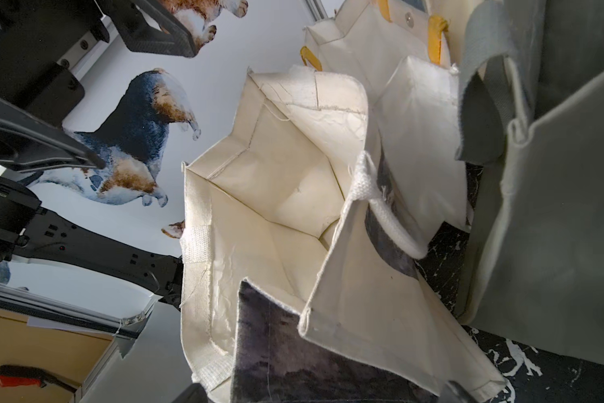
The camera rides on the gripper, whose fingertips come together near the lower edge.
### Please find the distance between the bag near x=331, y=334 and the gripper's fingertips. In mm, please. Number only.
42

